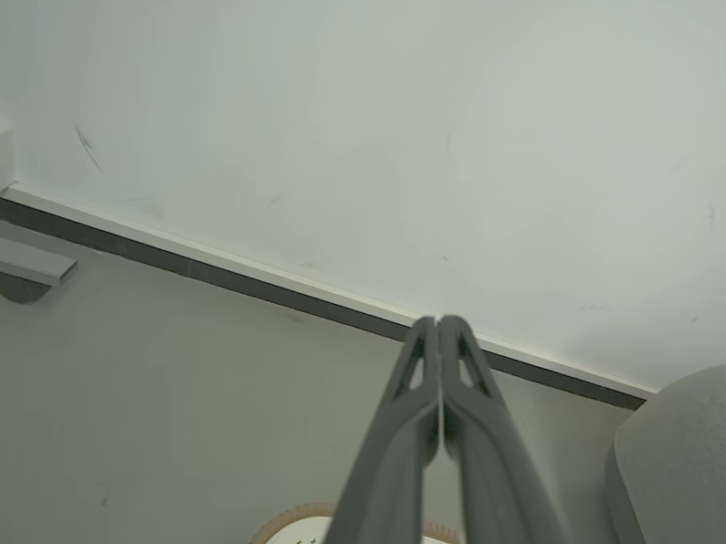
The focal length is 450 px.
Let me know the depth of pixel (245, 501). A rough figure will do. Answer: Depth: 0.54 metres.
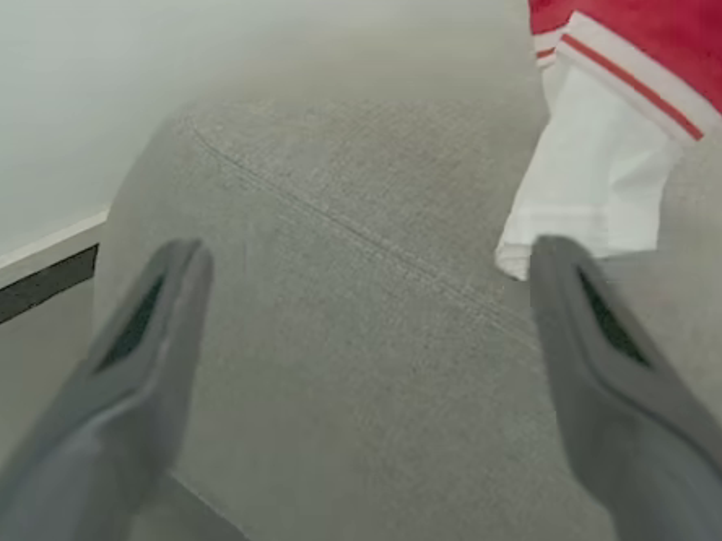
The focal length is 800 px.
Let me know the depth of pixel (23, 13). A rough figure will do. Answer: Depth: 0.59 metres.
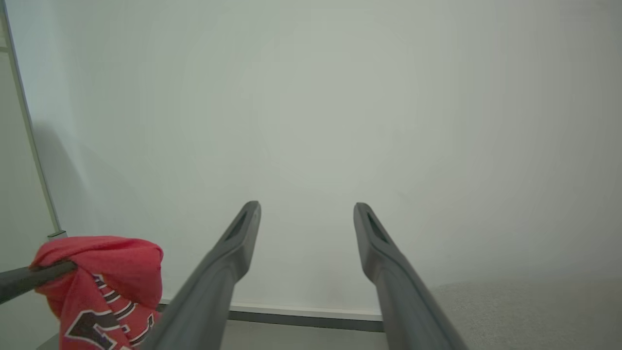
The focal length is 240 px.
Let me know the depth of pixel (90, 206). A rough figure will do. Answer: Depth: 0.83 metres.
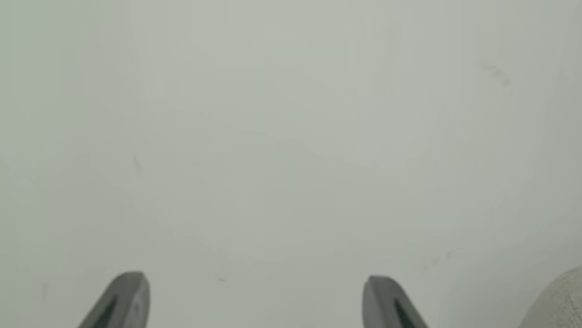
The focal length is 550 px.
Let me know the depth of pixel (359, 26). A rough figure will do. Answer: Depth: 0.61 metres.
